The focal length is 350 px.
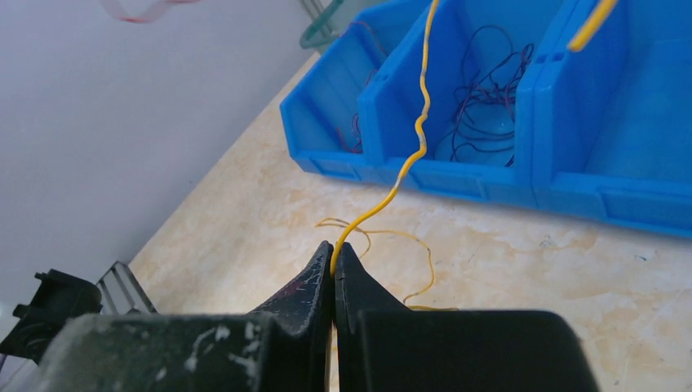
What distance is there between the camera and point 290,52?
87.6 centimetres

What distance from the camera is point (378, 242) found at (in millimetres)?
368

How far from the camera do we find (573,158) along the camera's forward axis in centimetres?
26.5

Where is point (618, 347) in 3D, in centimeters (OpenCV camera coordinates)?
(16.6, 9.0, 21.2)

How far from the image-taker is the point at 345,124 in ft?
1.66

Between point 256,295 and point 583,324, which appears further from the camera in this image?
point 256,295

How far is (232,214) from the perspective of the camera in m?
0.57

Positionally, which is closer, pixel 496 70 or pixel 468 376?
pixel 468 376

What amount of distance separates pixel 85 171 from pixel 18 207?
4.45 inches

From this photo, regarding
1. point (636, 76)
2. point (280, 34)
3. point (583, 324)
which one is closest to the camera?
point (583, 324)

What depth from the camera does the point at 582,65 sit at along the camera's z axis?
0.25m

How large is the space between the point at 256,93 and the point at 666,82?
0.74 metres

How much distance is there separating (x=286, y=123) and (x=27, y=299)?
58.7 centimetres

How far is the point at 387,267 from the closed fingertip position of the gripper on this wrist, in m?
0.20

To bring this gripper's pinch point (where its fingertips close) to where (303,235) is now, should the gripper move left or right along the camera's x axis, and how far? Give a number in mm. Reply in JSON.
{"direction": "left", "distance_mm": 50}

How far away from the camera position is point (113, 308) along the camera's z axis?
586mm

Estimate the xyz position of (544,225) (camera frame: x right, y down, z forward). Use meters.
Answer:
(0.160, 0.022, 0.283)

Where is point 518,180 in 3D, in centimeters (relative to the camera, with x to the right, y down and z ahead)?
(12.5, -1.3, 25.6)

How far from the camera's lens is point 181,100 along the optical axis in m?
0.73

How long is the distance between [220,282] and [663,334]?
44.6cm

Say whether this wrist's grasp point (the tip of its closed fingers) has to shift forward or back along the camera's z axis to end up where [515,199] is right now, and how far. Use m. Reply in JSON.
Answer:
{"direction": "forward", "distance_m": 0.126}

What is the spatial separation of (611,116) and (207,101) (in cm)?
71.8

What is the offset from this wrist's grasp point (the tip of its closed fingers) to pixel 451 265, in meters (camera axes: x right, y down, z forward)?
(0.096, 0.038, 0.158)

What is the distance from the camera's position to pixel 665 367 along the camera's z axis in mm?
196

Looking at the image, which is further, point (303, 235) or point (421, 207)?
point (303, 235)

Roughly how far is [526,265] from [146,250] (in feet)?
2.14

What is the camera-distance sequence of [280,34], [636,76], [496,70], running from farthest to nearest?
[280,34] → [496,70] → [636,76]
